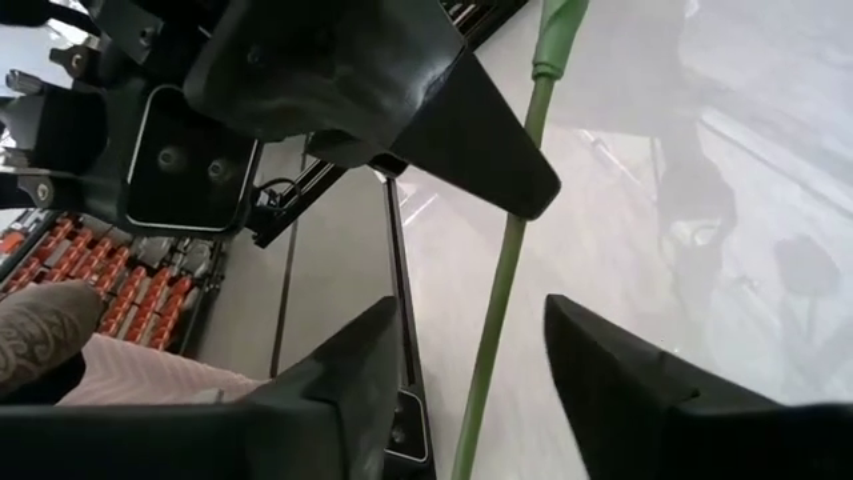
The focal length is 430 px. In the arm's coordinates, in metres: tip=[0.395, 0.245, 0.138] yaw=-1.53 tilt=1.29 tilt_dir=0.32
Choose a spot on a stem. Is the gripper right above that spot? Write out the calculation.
Stem: pixel (507, 267)
Going straight down, the gripper lands at: (685, 464)
Error right in the picture: about 0.016 m (as if seen from straight overhead; perspective puts the point's pixel left of the landing spot)
Error up in the picture: about 0.002 m
Picture right, in the arm's axes = (cos(yaw), sin(yaw)) = (cos(-1.53), sin(-1.53)) = (0.041, -0.999)
Picture up, in the arm's axes = (-sin(yaw), cos(yaw)) = (0.999, 0.041)
Move = error right * picture right + error up * picture up = 0.016 * (0.041, -0.999) + 0.002 * (0.999, 0.041) = (0.003, -0.016) m
Target = tip + move = (0.395, 0.245) + (0.003, -0.016) = (0.398, 0.229) m
Distance to move = sqrt(0.003^2 + (-0.016)^2) = 0.016 m
Lined up (within 0.02 m)? 0.016 < 0.02, so yes
